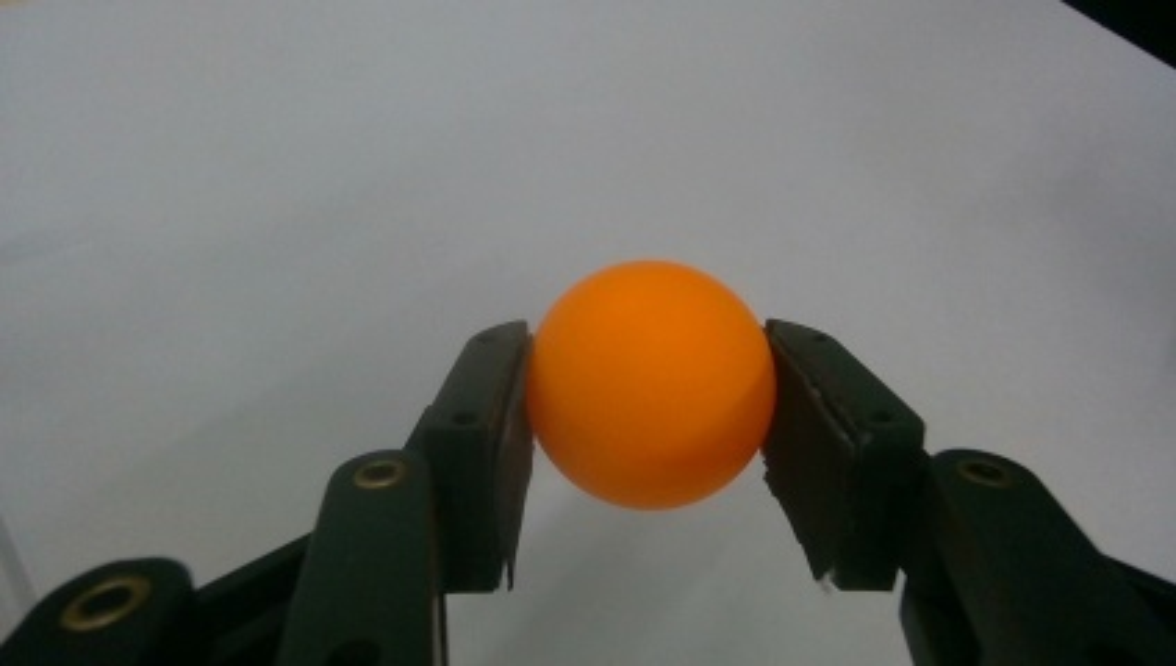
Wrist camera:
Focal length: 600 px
[request] The orange ball: how wide? Answer in a sentence.
[reply] The width across the orange ball works out to 34 millimeters.
[request] Camera-to-orange ball range? Answer in a sentence.
[reply] Looking through the camera, the orange ball is about 71 millimeters away.
